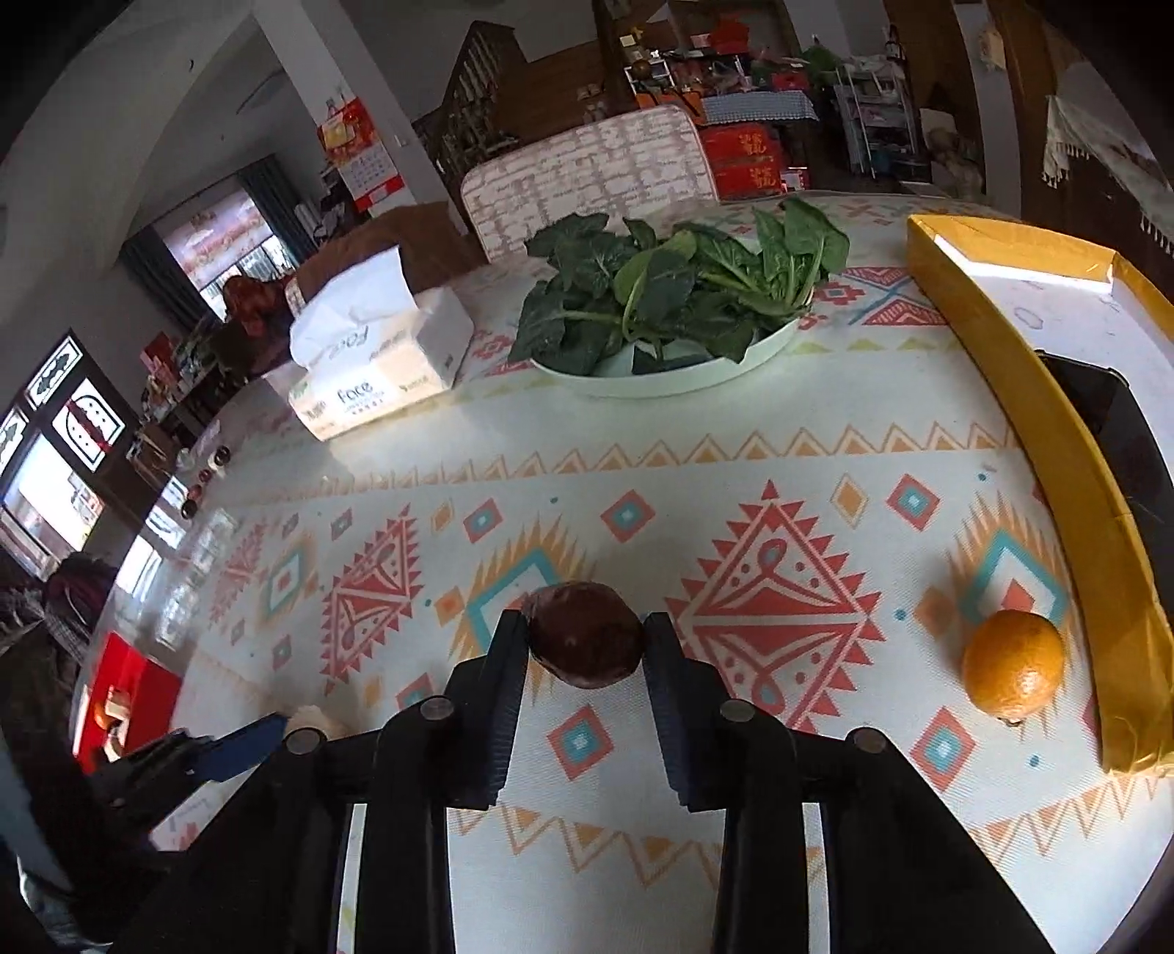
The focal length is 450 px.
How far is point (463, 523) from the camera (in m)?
0.213
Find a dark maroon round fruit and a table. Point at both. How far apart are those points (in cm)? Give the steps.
Dark maroon round fruit: at (588, 632), depth ≈ 10.7 cm
Table: at (514, 412), depth ≈ 25.7 cm
Difference in the image plane ≈ 9.4 cm
Depth difference = 25.7 − 10.7 = 15.0 cm
Total distance = √(difference in the image plane² + depth difference²) = √(9.4² + 15.0²) = 17.7 cm
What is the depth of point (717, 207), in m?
0.390
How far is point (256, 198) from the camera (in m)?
3.733
